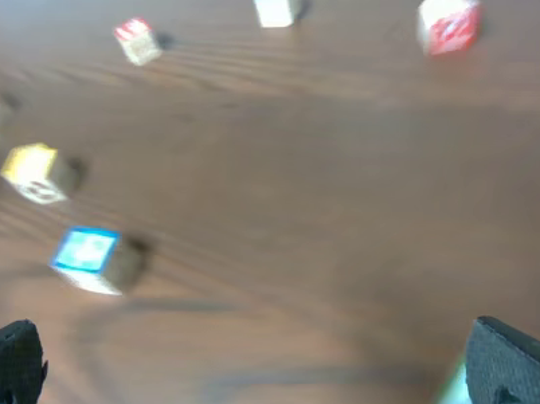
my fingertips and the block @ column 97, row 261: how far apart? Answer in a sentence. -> I'd put it at 185 millimeters.
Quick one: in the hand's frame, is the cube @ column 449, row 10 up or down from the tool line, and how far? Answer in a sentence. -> It's 62 millimeters up in the gripper's frame.
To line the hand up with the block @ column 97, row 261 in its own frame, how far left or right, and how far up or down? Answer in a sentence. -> Move 89 millimeters left and 72 millimeters down.
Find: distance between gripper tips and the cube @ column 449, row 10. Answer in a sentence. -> The gap is 311 millimeters.
